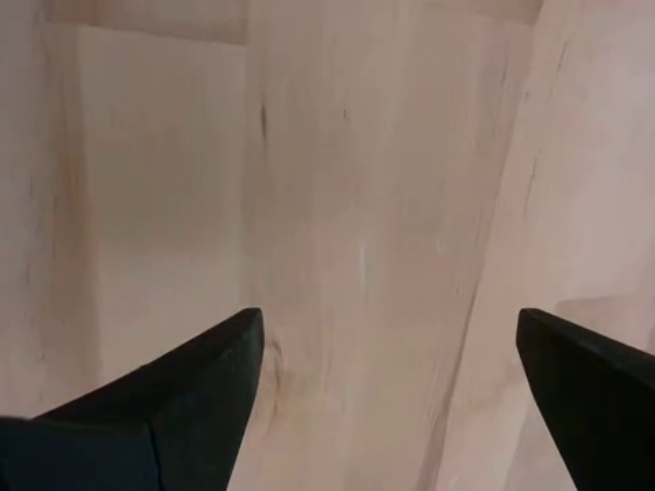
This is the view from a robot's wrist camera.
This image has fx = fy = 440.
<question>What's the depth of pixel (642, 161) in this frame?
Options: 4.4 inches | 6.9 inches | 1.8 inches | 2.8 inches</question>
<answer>6.9 inches</answer>
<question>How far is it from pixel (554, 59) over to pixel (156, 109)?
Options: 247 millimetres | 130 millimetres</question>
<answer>130 millimetres</answer>
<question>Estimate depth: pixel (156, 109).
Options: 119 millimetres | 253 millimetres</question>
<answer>119 millimetres</answer>
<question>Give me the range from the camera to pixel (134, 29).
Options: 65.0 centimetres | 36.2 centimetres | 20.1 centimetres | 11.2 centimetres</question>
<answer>11.2 centimetres</answer>
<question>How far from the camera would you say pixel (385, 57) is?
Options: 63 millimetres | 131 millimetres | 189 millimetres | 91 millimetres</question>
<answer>131 millimetres</answer>
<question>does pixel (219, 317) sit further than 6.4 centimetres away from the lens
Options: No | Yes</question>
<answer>Yes</answer>
